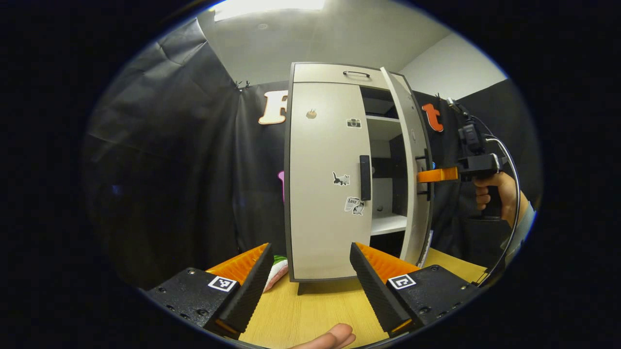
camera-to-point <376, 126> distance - 55 centimeters
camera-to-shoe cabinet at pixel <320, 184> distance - 43 centimeters
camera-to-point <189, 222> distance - 48 centimeters
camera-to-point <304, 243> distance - 42 centimeters
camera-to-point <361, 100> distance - 45 centimeters
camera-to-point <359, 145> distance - 44 centimeters
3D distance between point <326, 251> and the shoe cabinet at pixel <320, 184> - 24 centimeters
